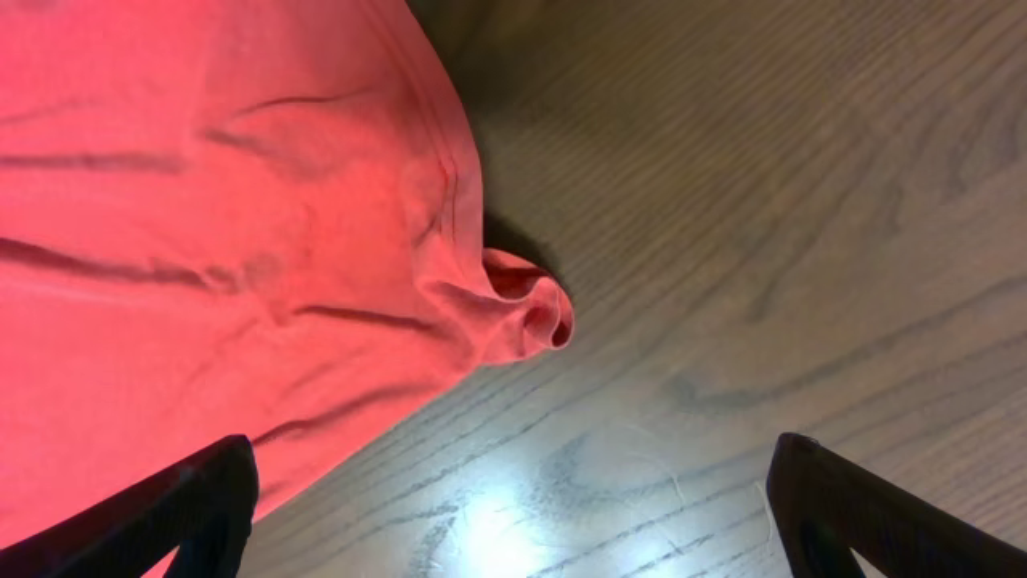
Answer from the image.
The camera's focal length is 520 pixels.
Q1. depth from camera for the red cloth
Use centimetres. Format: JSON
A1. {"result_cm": 25.1}

